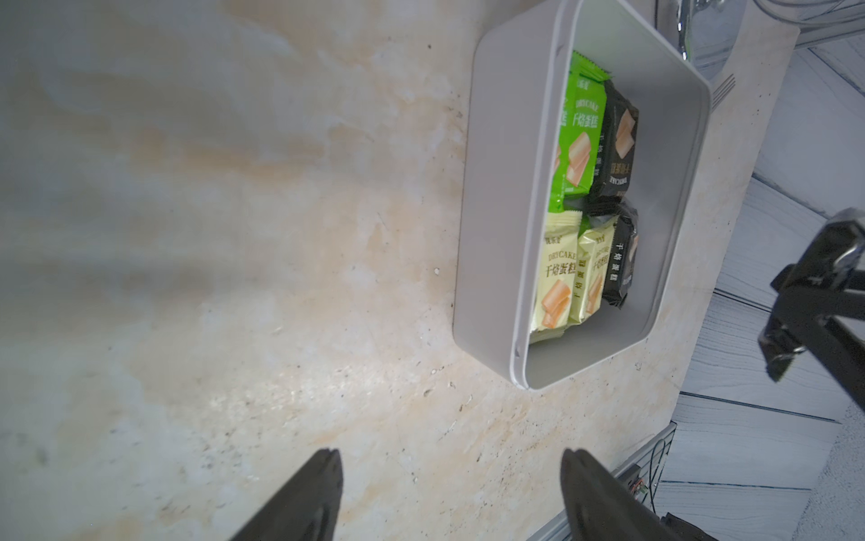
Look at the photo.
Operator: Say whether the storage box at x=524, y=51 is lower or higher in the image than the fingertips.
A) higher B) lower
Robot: A) higher
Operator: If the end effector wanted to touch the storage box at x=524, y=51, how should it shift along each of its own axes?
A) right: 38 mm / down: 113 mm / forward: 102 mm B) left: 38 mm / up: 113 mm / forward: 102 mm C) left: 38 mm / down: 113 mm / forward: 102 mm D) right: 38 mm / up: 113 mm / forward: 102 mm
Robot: D) right: 38 mm / up: 113 mm / forward: 102 mm
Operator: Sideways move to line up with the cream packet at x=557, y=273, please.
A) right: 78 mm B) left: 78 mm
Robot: A) right: 78 mm
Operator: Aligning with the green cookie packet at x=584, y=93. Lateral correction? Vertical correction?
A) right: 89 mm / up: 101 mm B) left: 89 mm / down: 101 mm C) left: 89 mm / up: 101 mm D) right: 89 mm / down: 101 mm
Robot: A) right: 89 mm / up: 101 mm
